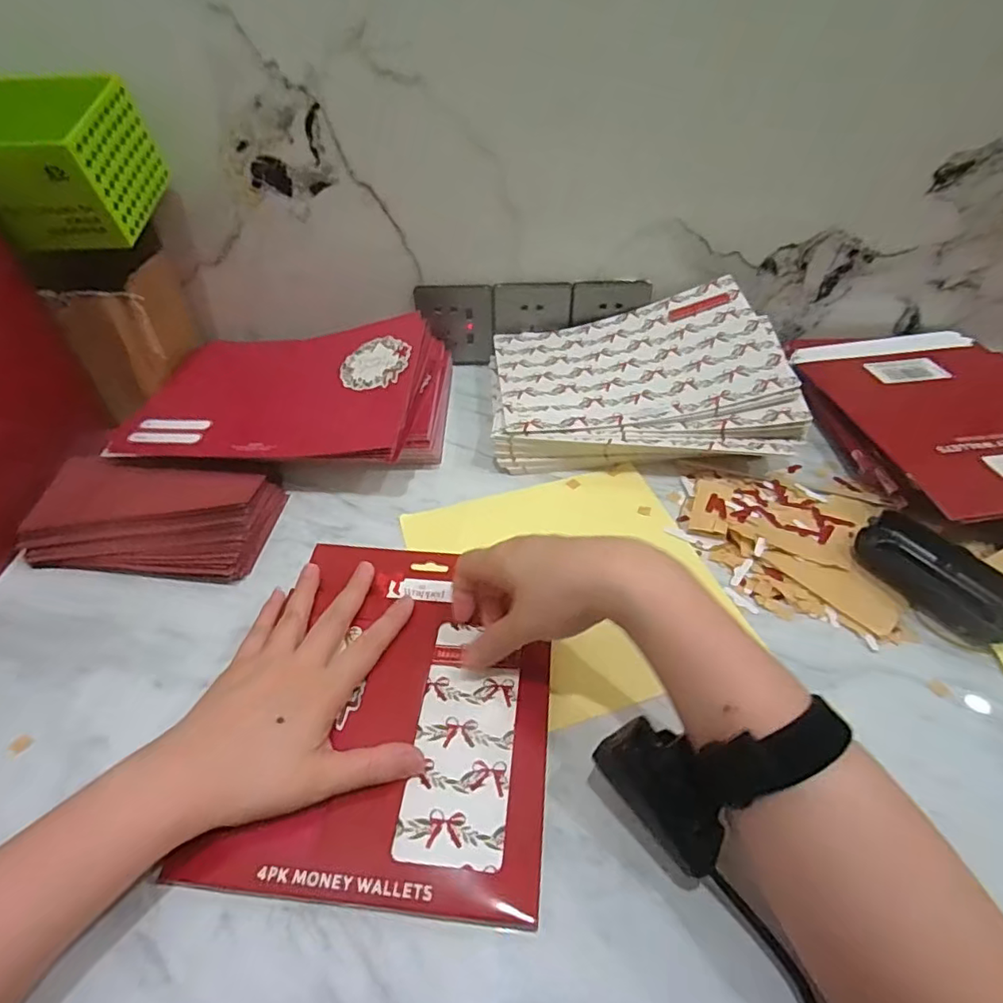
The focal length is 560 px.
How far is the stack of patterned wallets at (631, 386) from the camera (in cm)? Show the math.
Edge pixels: (493, 402), (800, 382)
Physical span ≈ 30.6 cm
Span in pixels = √((800 − 493)² + (402 − 382)²) = 308 px
Distance = focal length × physical span / span in pixels = 560 × 30.6 / 308 = 55.6 cm
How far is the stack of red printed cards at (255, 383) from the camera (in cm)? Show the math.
Edge pixels: (107, 440), (440, 440)
Physical span ≈ 32.7 cm
Span in pixels = 440 − 107 = 333 px
Distance = focal length × physical span / span in pixels = 560 × 32.7 / 333 = 55.0 cm
